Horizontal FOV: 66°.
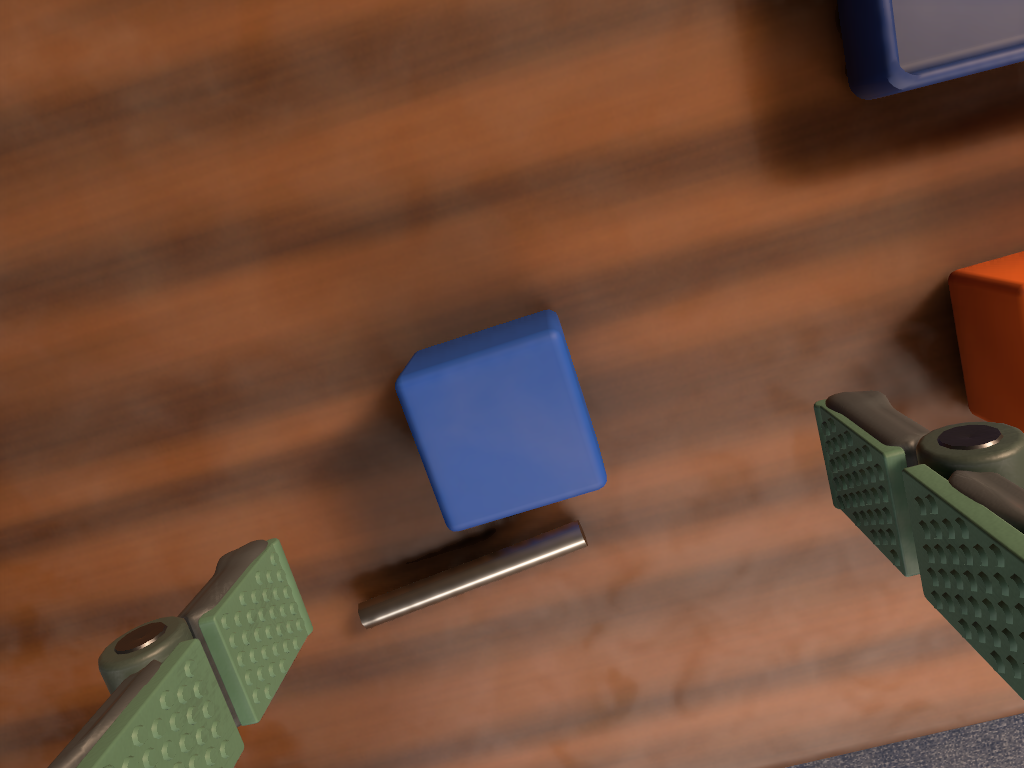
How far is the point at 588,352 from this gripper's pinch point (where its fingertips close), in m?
0.154

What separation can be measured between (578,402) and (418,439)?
0.185ft

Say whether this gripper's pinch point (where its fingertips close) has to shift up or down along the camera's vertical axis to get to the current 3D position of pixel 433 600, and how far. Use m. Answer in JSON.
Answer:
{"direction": "down", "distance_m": 0.058}

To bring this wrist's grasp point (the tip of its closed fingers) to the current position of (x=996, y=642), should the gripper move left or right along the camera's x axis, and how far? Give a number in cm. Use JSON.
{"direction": "right", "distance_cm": 5.8}

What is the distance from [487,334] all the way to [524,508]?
66mm

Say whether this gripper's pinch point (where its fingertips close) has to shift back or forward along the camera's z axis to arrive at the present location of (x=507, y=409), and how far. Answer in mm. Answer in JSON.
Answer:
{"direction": "forward", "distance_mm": 100}

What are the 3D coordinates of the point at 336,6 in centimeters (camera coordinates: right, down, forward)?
(-6.3, -13.6, 28.4)

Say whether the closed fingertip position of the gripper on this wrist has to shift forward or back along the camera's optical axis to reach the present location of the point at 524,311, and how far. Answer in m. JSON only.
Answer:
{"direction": "forward", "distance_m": 0.142}

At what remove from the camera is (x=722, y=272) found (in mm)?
304

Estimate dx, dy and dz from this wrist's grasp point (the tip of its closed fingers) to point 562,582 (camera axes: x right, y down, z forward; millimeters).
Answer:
(14, 53, 170)

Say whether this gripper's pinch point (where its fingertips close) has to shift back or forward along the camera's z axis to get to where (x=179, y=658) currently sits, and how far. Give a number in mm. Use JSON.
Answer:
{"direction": "back", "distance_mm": 33}

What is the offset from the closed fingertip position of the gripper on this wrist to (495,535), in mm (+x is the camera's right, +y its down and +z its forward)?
(-15, 32, 165)

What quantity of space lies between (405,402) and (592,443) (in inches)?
2.57

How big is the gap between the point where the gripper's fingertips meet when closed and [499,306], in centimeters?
15.5

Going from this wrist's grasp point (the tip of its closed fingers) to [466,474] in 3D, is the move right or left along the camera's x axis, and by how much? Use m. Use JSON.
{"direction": "left", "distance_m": 0.024}

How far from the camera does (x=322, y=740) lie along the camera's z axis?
358 mm

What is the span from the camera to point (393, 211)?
0.987ft

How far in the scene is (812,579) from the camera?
33.4 cm

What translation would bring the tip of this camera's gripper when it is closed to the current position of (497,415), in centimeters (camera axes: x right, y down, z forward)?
(-1.3, -2.2, 10.0)

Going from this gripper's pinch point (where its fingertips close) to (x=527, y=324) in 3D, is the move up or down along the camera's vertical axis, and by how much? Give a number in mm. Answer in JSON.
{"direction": "up", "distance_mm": 54}
